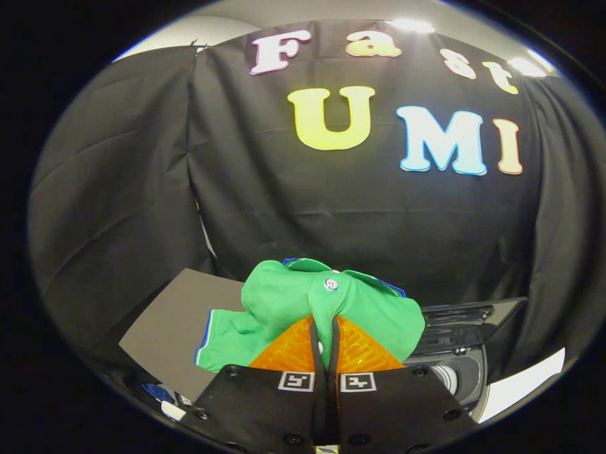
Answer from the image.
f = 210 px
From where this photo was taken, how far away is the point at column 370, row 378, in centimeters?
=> 5.7 cm
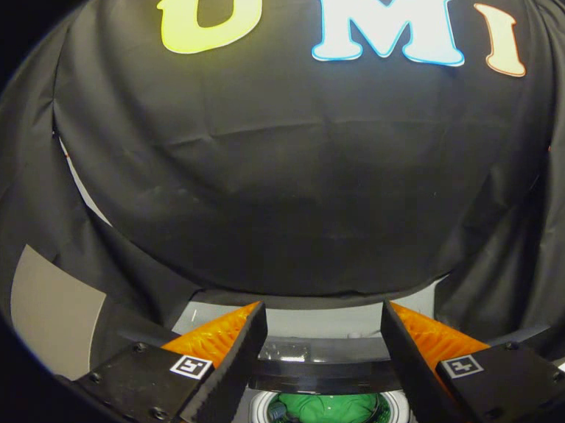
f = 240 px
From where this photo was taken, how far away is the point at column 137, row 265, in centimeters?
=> 90.0 cm
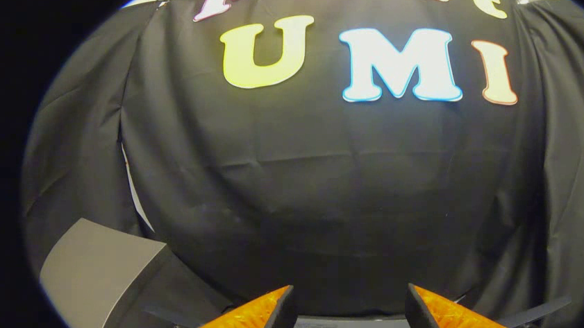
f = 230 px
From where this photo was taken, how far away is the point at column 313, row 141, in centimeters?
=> 71.5 cm
